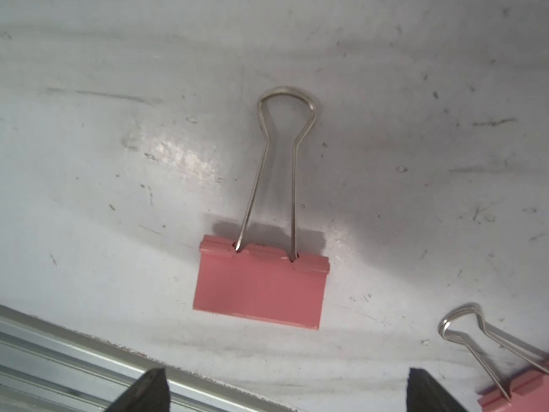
The sideways and vertical offset from the gripper's axis to the salmon-pink binder clip at column 260, row 291 is 1.2 cm to the left and 1.5 cm up.
Counting only the direction the gripper points, the salmon-pink binder clip at column 260, row 291 is ahead of the jaw tips by 2.7 cm.
